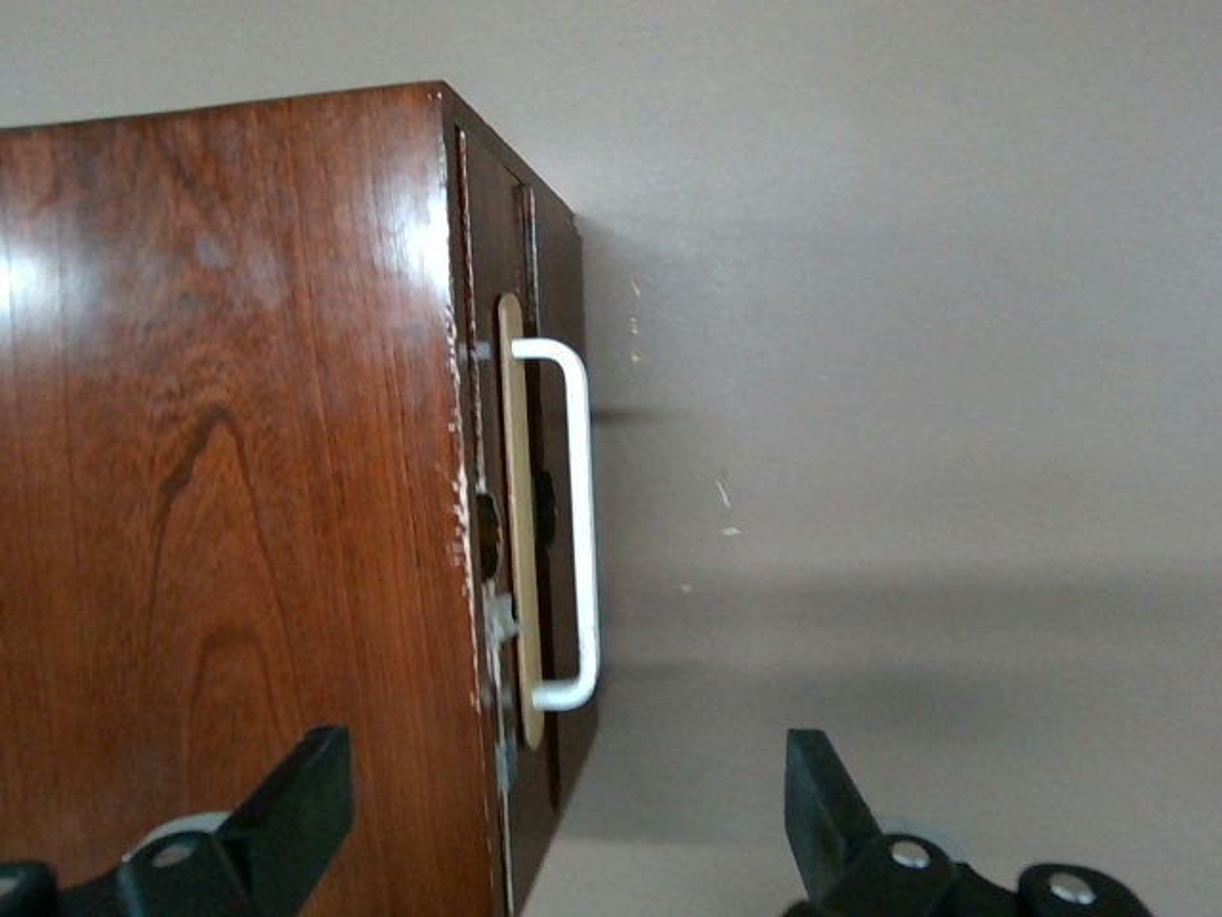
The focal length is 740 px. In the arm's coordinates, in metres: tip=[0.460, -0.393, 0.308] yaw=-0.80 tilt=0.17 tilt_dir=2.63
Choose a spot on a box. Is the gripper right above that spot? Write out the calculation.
Box: at (228, 480)
Going straight down, the gripper lands at: (683, 495)
Gap right in the picture ≈ -0.163 m
Gap up in the picture ≈ 0.041 m
Picture right, in the arm's axes = (cos(yaw), sin(yaw)) = (cos(-0.80), sin(-0.80)) = (0.697, -0.717)
Picture up, in the arm's axes = (-sin(yaw), cos(yaw)) = (0.717, 0.697)
Move = gap right · picture right + gap up · picture up = -0.163 · (0.697, -0.717) + 0.041 · (0.717, 0.697) = (-0.084, 0.145) m
Target = tip + move = (0.460, -0.393) + (-0.084, 0.145) = (0.376, -0.248) m
Distance to move = √((-0.084)² + 0.145²) = 0.168 m
Lined up (within 0.02 m)? 0.168 ≥ 0.02, so no
